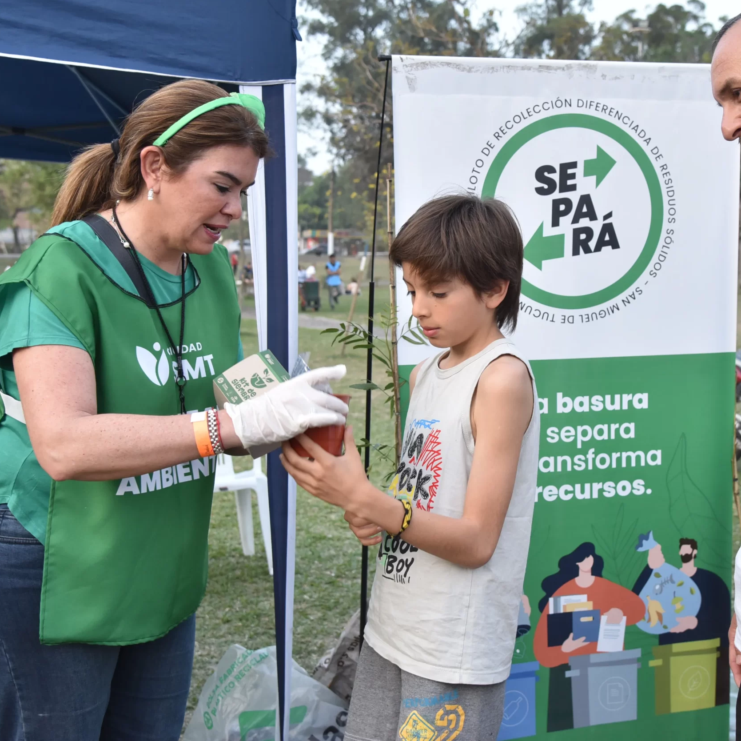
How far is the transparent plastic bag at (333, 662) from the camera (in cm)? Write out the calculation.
Edges: (359, 610), (344, 699)
Real size ≈ 29.5 cm
Size in the image = √((359 − 344)² + (699 − 610)²) = 90 px
Focal length ≈ 790 px
Distance from the camera = focal length × real size ÷ size in the image = 790 × 29.5 ÷ 90 = 258.9 cm
